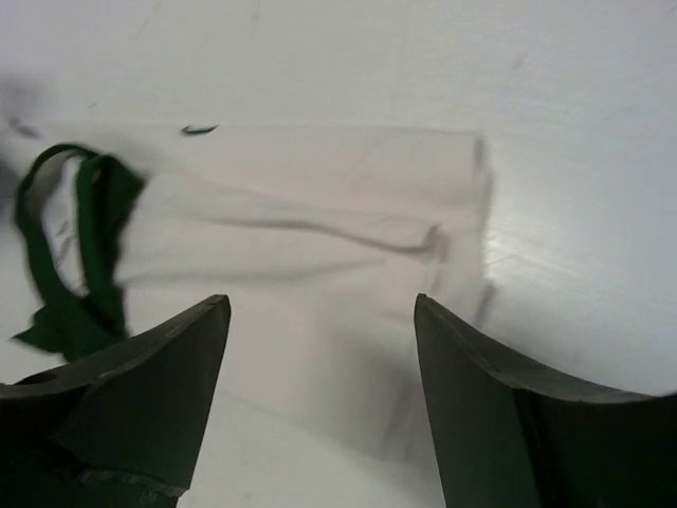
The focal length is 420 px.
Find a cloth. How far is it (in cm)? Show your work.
Position in the image: (321, 227)
Edge pixels: (253, 402), (264, 128)
Apparent span = √((264 − 253)² + (402 − 128)²) = 274 px
Physical span ≈ 19.0 cm
Distance = focal length × physical span ÷ apparent span = 420 × 19.0 ÷ 274 = 29.1 cm
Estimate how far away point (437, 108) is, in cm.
25.0
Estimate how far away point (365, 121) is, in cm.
26.6
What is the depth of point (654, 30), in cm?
21.1
